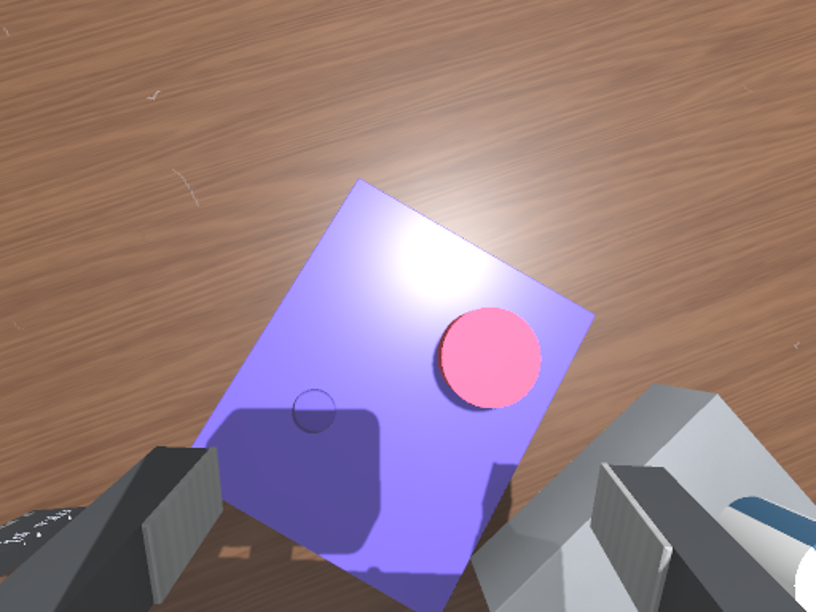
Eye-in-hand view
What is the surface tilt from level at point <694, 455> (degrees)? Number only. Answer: 0
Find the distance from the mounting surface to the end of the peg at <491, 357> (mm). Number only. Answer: 14
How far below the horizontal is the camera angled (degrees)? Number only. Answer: 84
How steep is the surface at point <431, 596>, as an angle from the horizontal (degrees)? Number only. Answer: 0
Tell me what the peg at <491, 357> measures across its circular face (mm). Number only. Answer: 39
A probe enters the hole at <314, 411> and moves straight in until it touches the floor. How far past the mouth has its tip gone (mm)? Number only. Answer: 4
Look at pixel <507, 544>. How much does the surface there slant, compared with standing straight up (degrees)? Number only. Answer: 0
